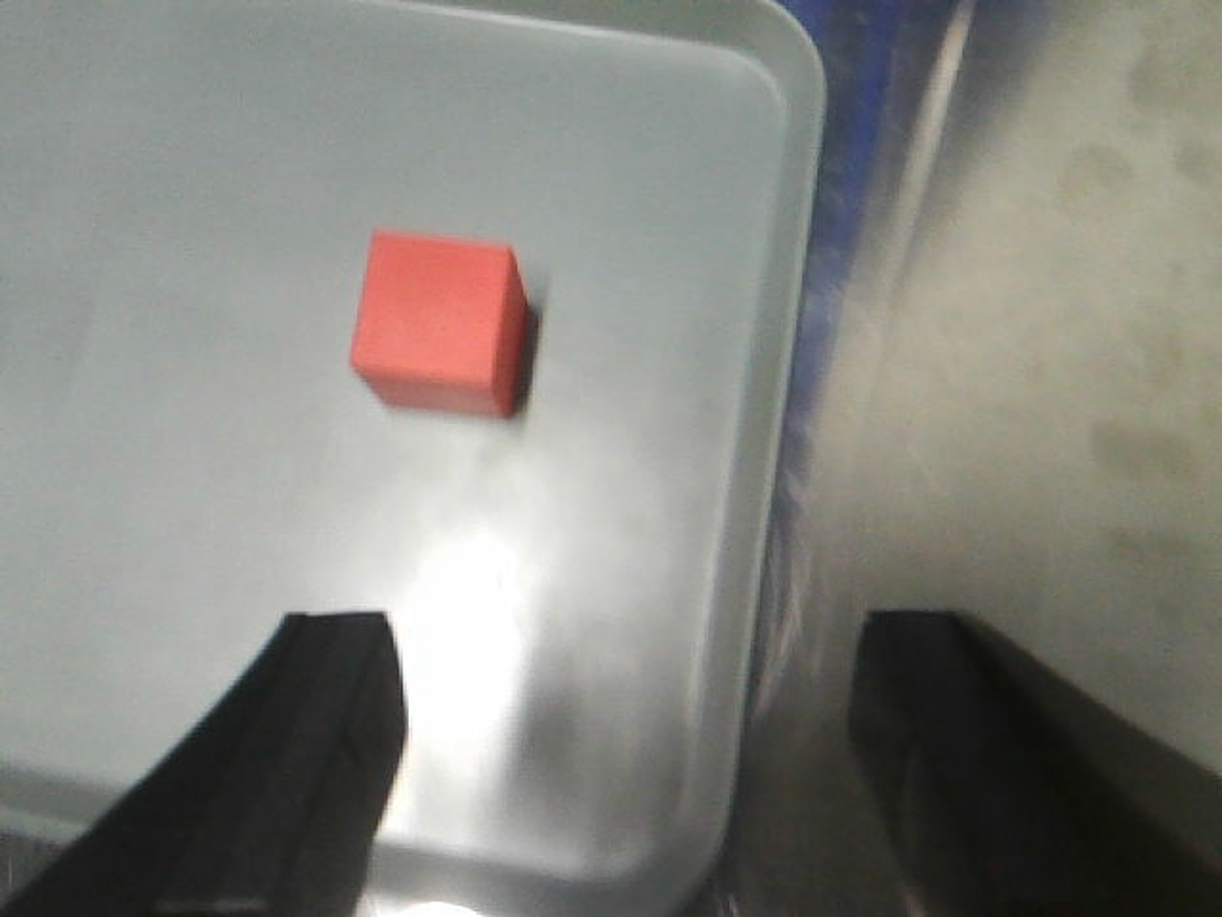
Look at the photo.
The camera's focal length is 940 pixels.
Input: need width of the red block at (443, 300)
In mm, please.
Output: approx. 41 mm
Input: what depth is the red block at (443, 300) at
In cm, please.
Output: approx. 22.1 cm
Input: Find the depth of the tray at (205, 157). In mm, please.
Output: approx. 273 mm
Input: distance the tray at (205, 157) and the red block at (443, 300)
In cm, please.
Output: approx. 10.5 cm
